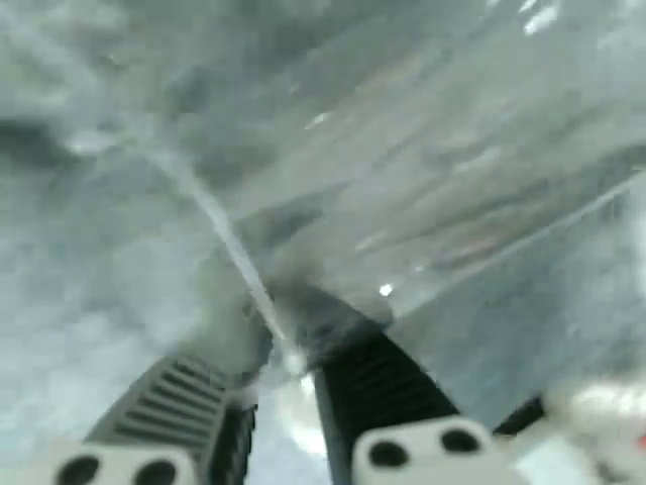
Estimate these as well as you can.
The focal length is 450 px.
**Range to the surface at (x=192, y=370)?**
~119 millimetres

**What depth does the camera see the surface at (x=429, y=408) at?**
~110 millimetres

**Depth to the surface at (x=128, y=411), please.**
~105 millimetres

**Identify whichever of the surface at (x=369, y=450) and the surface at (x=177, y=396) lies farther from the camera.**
the surface at (x=177, y=396)

